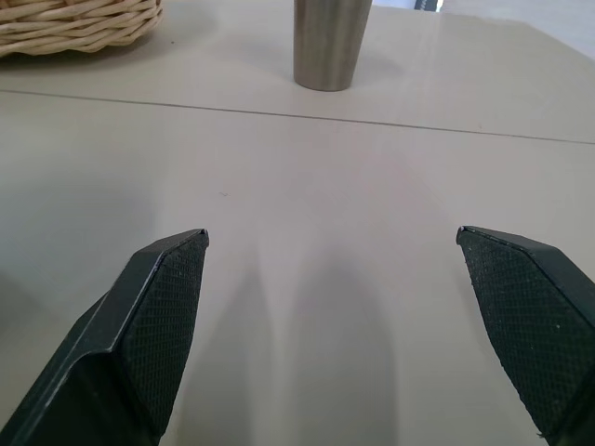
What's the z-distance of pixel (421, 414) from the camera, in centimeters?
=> 10.7 cm
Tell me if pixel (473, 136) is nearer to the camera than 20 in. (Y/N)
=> Y
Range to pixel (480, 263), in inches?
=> 3.6 in
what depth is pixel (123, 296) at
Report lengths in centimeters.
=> 6.5 cm
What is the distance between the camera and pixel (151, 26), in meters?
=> 0.301 m
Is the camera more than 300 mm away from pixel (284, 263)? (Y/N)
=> N
